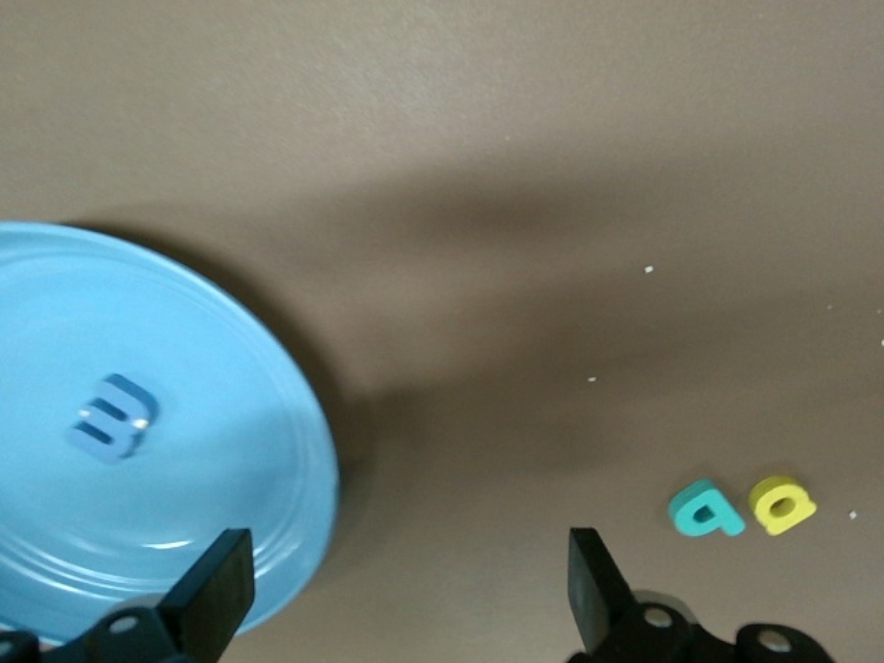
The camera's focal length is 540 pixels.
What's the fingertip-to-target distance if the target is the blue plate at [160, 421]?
Approx. 128 mm.
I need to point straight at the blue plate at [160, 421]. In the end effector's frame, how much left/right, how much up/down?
Left 110 mm / up 21 mm.
